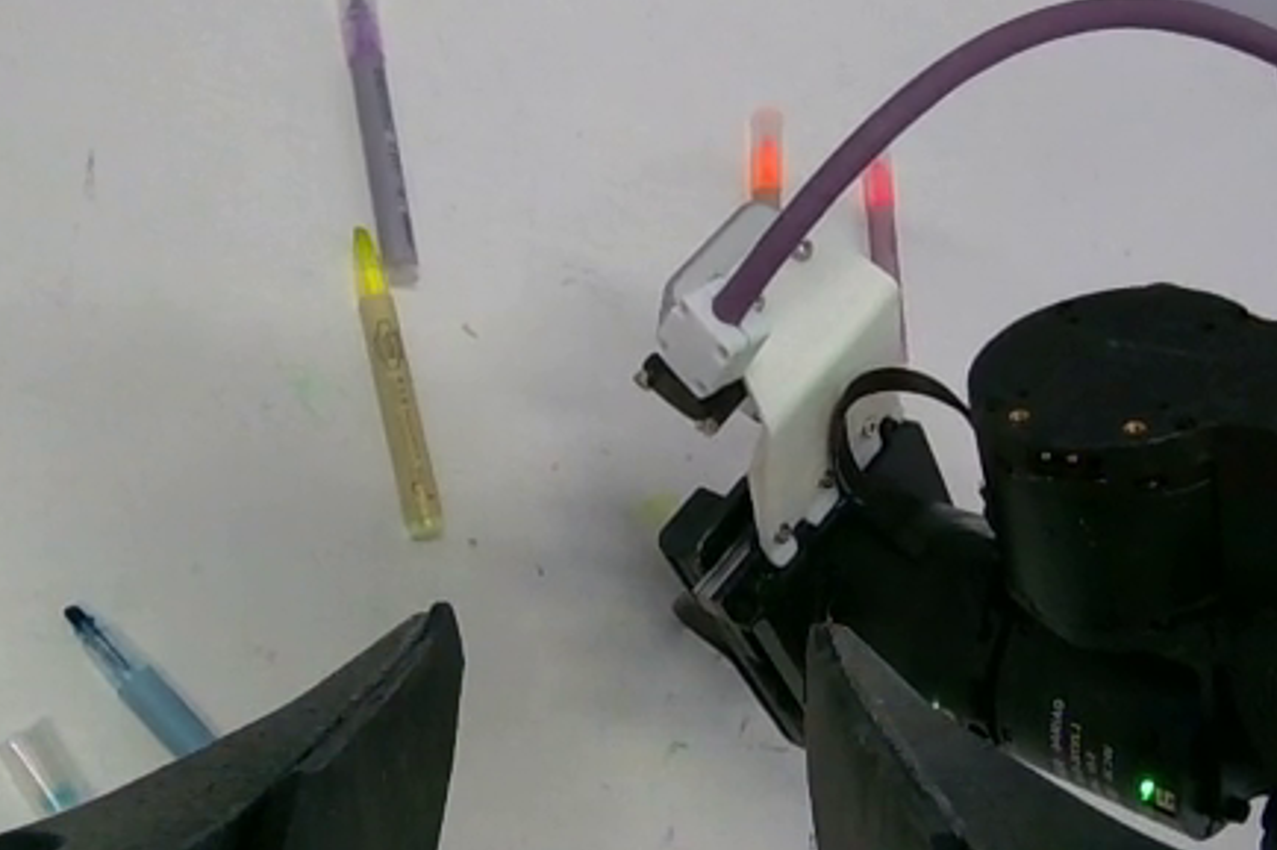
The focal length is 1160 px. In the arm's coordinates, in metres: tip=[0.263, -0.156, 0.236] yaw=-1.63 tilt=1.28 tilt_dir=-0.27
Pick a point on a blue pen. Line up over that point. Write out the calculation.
Blue pen: at (130, 675)
Going straight down, the gripper lands at: (208, 776)
Offset right in the image ≈ -0.026 m
Offset up in the image ≈ 0.026 m
Image right, in the arm's axes = (cos(yaw), sin(yaw)) = (cos(-1.63), sin(-1.63)) = (-0.059, -0.998)
Image up, in the arm's axes = (-sin(yaw), cos(yaw)) = (0.998, -0.059)
Move = offset right × image right + offset up × image up = -0.026 × (-0.059, -0.998) + 0.026 × (0.998, -0.059) = (0.027, 0.024) m
Goal = tip + move = (0.263, -0.156) + (0.027, 0.024) = (0.290, -0.132) m
Distance to move = √(0.027² + 0.024²) = 0.036 m
Lined up already (within 0.02 m)? 0.036 ≥ 0.02, so no
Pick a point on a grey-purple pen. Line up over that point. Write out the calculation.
Grey-purple pen: at (366, 51)
Going straight down, the gripper lands at: (208, 776)
Offset right in the image ≈ 0.013 m
Offset up in the image ≈ 0.248 m
Image right, in the arm's axes = (cos(yaw), sin(yaw)) = (cos(-1.63), sin(-1.63)) = (-0.059, -0.998)
Image up, in the arm's axes = (-sin(yaw), cos(yaw)) = (0.998, -0.059)
Move = offset right × image right + offset up × image up = 0.013 × (-0.059, -0.998) + 0.248 × (0.998, -0.059) = (0.247, -0.028) m
Goal = tip + move = (0.263, -0.156) + (0.247, -0.028) = (0.510, -0.184) m
Distance to move = √(0.247² + (-0.028)²) = 0.249 m
Lined up already (within 0.02 m)? 0.249 ≥ 0.02, so no
